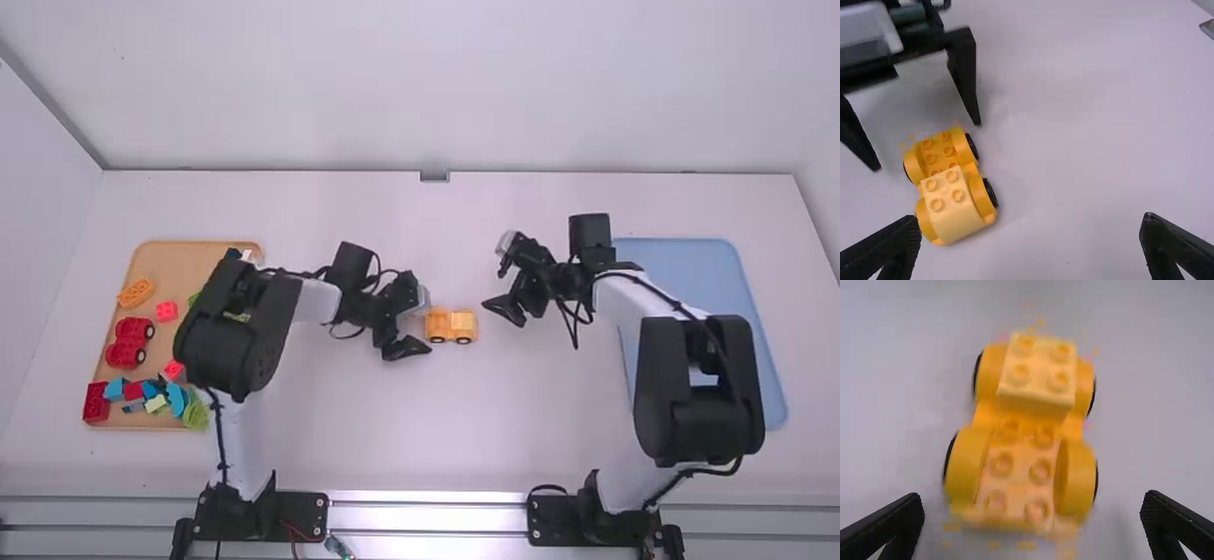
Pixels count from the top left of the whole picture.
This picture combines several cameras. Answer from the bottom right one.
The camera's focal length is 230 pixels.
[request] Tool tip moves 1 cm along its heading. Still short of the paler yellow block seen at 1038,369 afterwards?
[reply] Yes.
